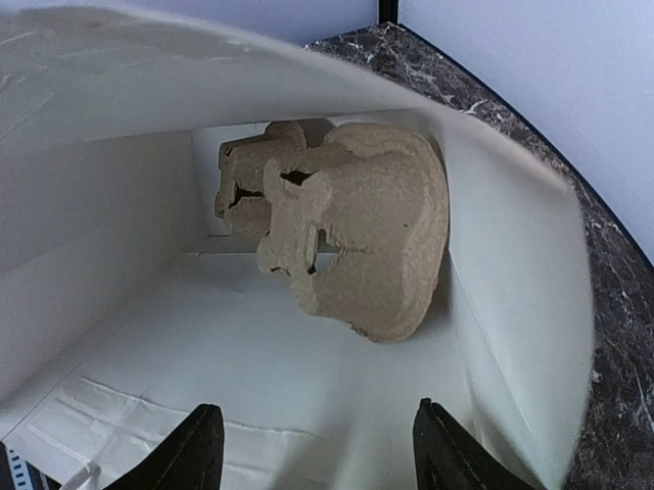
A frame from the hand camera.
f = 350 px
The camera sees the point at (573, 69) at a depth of 0.331 metres.
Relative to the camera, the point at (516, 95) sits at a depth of 0.450 metres.
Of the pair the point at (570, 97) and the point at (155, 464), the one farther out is the point at (570, 97).
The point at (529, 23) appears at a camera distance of 0.354 metres.
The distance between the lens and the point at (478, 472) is 0.056 metres.
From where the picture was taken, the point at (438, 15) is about 0.506 metres away.
